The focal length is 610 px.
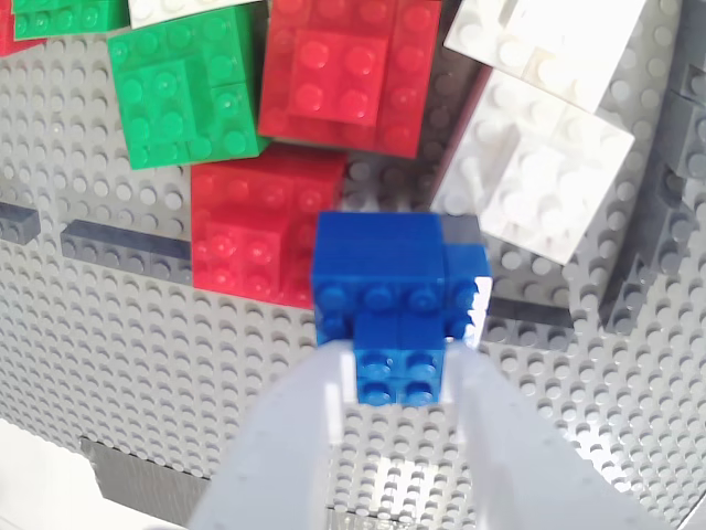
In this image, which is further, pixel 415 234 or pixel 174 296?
pixel 174 296

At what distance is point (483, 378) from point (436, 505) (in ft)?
0.391

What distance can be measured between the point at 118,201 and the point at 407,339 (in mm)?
97

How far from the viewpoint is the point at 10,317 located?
0.603ft

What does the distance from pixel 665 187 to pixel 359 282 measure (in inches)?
2.89

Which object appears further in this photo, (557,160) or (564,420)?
(564,420)

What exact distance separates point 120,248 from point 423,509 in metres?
0.137

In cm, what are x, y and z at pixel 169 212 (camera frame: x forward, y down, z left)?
(15.5, -0.8, 5.9)

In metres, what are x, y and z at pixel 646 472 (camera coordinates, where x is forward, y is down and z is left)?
(0.179, 0.081, -0.092)

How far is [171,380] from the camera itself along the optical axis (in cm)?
18.4

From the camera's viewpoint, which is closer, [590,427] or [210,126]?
[210,126]

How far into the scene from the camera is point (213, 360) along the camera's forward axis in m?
0.177

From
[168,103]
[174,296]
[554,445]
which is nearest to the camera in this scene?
[554,445]

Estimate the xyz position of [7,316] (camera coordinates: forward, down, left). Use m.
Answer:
(0.184, 0.028, 0.146)

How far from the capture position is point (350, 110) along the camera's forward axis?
0.340 ft

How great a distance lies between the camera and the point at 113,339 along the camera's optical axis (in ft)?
0.589

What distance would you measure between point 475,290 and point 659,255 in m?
0.045

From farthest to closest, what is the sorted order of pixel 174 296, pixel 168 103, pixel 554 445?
pixel 174 296
pixel 168 103
pixel 554 445

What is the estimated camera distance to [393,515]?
0.202m

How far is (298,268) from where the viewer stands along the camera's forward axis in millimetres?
130

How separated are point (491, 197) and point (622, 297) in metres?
0.048

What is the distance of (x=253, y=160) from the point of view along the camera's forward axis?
12.8cm

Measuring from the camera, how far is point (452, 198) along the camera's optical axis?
122mm
